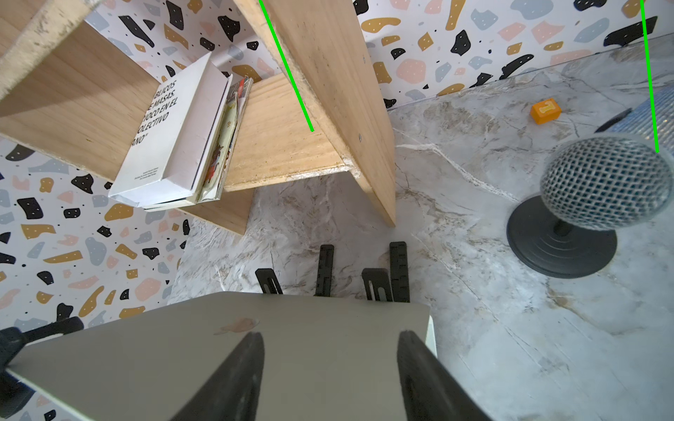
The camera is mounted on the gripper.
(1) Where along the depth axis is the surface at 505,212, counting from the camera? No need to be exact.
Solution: approximately 37 centimeters
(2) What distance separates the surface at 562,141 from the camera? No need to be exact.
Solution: approximately 37 centimeters
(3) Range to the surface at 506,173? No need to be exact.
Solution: approximately 39 centimeters
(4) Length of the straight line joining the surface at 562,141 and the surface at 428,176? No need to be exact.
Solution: approximately 20 centimeters
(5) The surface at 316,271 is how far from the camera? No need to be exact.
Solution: approximately 48 centimeters
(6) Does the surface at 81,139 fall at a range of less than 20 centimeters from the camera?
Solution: no
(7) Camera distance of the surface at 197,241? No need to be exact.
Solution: approximately 69 centimeters
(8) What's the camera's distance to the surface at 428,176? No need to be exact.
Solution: approximately 45 centimeters
